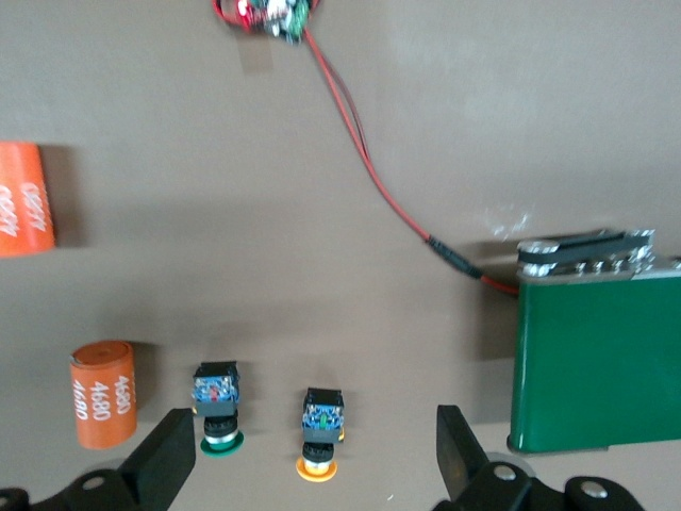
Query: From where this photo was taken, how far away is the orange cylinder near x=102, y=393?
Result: 13.1 in
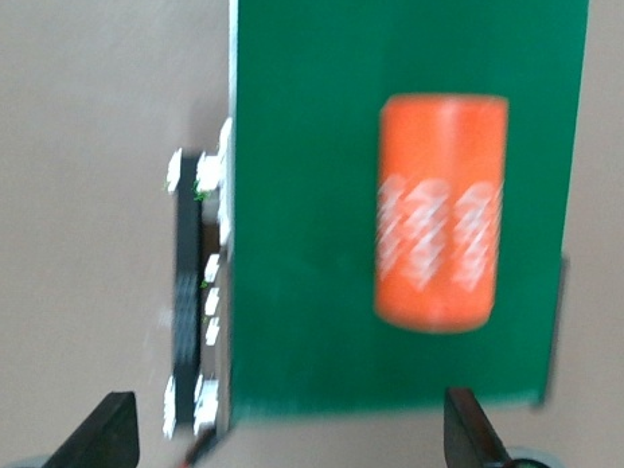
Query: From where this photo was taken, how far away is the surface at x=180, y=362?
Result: 9.2 in
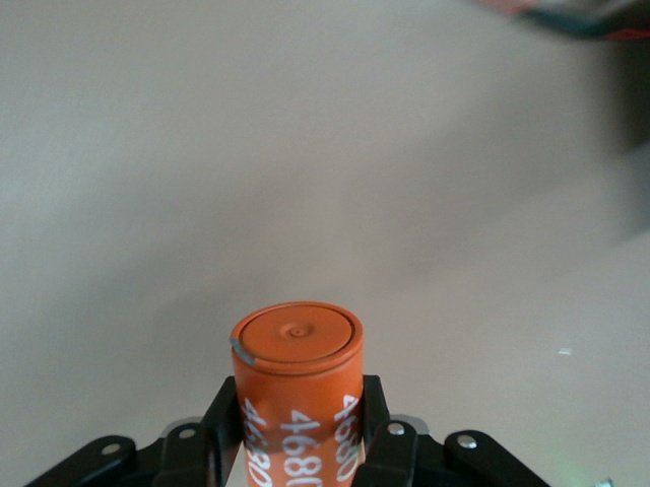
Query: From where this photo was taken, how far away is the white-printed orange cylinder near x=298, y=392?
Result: 4.5 in
